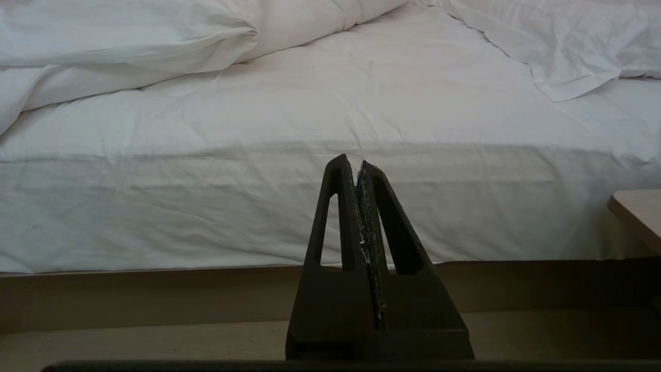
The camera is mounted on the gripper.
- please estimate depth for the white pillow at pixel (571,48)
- About 20.6 inches
